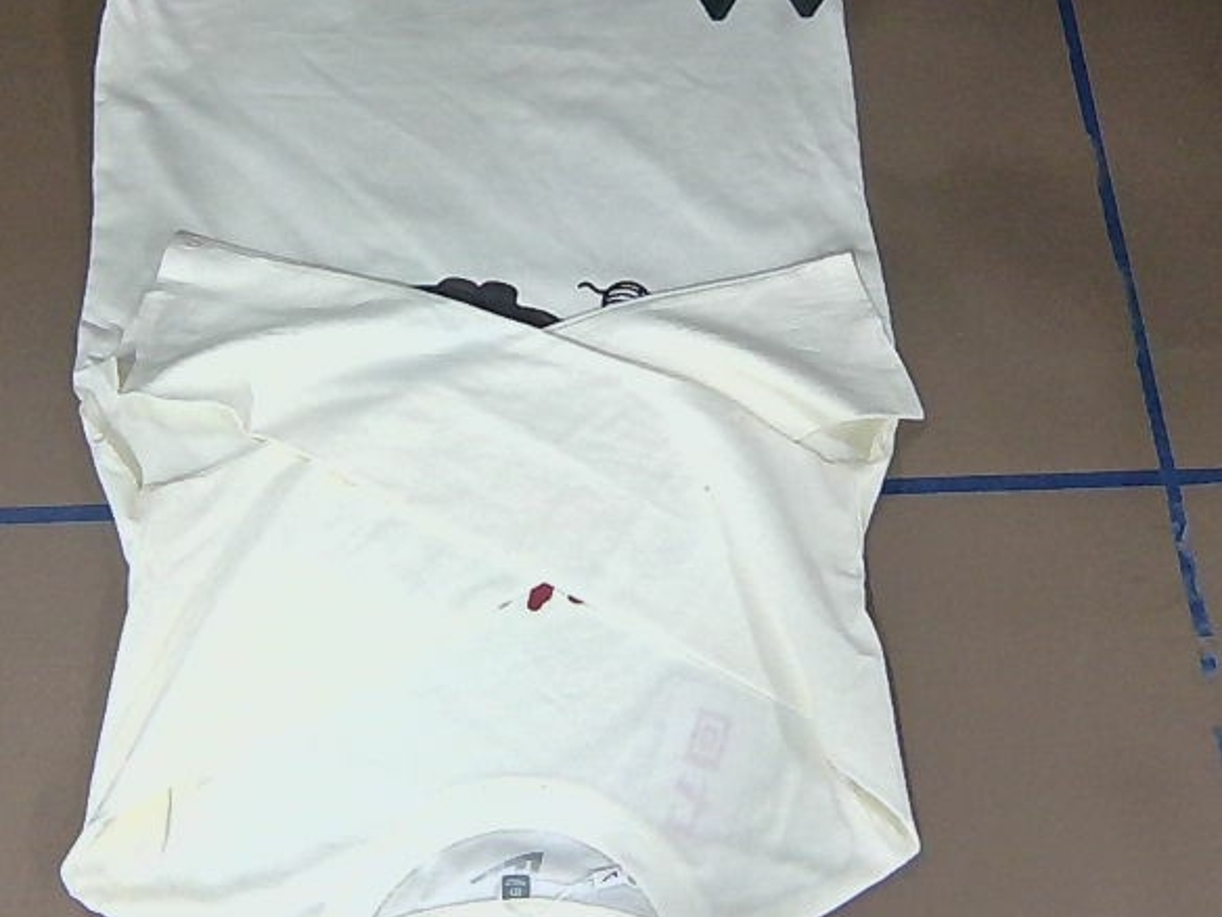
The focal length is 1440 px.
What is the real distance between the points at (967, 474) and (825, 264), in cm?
15.3
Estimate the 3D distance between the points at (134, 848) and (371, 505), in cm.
21.4
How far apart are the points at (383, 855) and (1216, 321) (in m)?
0.59
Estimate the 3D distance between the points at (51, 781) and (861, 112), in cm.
63.0
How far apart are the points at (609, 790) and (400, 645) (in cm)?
13.7
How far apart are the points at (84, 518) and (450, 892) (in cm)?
29.1
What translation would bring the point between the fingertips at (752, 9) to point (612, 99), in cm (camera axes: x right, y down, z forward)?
-7.6, 3.0, 14.2
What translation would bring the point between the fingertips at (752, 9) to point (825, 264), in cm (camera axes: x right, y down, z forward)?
5.5, 14.0, 8.9
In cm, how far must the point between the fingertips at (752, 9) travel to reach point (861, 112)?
17.7
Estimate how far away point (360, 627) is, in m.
0.80
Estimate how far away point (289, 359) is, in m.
0.85
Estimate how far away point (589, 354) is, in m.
0.87
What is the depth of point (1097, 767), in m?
0.78
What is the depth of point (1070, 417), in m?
0.88
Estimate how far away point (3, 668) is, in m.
0.78
